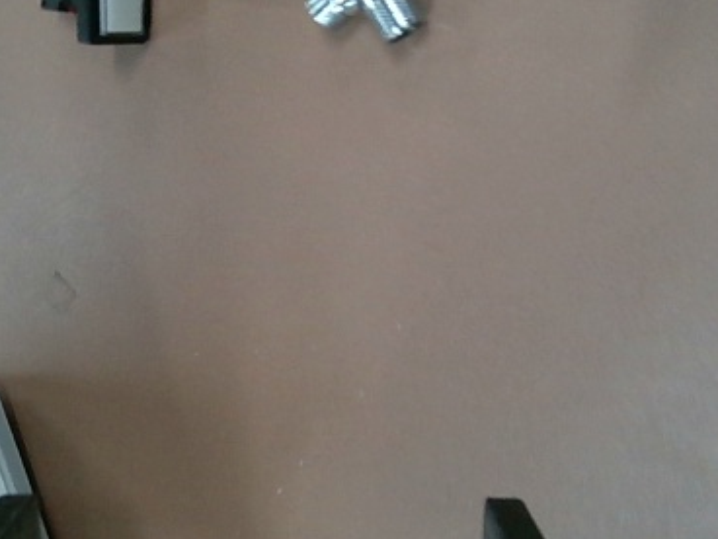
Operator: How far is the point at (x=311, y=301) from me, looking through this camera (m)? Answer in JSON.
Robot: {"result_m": 0.360}
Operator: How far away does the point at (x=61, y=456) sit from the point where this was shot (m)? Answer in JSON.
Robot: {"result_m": 0.488}
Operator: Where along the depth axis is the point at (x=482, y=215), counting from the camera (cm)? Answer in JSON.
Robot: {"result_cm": 30.9}
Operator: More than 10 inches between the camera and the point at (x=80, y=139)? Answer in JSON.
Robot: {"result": true}
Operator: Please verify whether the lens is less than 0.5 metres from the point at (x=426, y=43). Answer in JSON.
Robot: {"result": true}
